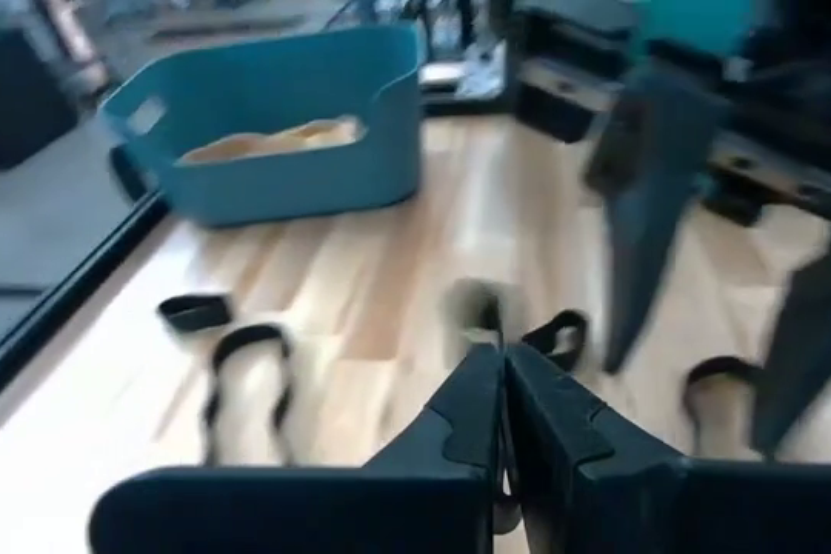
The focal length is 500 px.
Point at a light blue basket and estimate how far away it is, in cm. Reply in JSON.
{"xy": [263, 85], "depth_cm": 54.4}
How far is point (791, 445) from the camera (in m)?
0.262
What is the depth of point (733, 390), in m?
0.290
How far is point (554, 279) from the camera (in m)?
0.377
